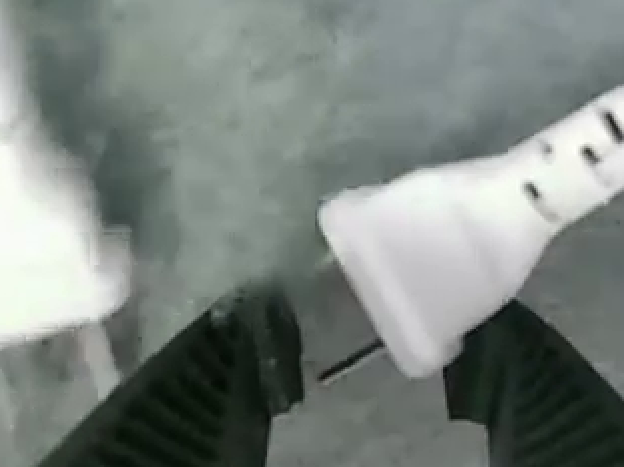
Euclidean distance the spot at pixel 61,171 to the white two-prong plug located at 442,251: 4.8 cm
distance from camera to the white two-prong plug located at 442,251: 10.7 cm
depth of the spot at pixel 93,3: 11.4 cm
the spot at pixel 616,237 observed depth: 12.4 cm
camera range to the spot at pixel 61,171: 11.6 cm
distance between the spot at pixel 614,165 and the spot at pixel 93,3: 6.7 cm
